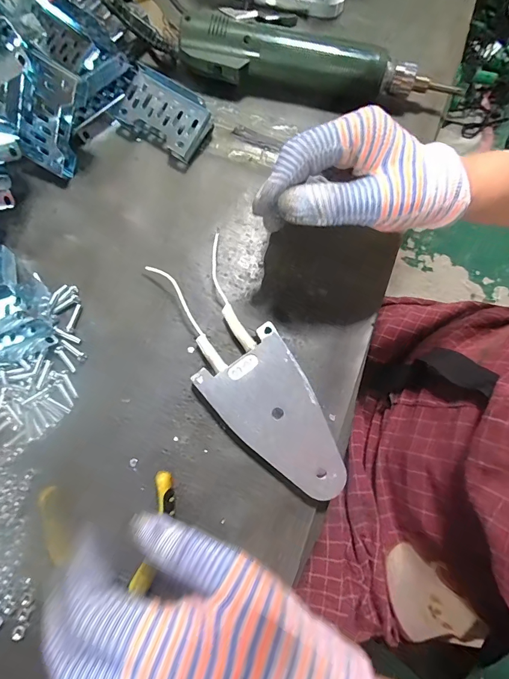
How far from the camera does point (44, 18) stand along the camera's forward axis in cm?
33.6

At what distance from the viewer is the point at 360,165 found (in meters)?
0.22

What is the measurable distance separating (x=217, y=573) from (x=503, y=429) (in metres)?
0.20

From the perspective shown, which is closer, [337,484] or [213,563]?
[213,563]

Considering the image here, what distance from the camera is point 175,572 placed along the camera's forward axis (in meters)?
0.18

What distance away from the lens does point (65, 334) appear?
0.961 feet

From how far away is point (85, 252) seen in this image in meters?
0.31

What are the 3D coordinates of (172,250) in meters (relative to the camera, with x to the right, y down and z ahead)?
(-0.068, -0.074, 0.313)

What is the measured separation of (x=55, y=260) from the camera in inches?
12.21

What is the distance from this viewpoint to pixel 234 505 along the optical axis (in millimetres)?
271

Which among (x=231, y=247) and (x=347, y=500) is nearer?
(x=231, y=247)

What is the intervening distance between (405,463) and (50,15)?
0.52 m

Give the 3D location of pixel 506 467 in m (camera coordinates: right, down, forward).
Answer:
(0.160, 0.081, 0.240)

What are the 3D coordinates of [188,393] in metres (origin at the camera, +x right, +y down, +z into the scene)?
(-0.051, 0.042, 0.289)

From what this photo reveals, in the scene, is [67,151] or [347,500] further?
[347,500]

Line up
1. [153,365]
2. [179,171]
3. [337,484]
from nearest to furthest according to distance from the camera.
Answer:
[337,484] < [153,365] < [179,171]

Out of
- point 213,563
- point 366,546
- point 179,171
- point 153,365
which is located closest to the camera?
point 213,563

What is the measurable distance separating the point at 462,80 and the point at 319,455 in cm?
141.2

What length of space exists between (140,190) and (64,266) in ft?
0.30

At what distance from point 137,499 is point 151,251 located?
0.628 feet

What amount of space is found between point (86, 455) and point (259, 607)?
0.16 m

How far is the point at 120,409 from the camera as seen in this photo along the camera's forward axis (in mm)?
285

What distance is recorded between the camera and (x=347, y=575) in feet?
1.20
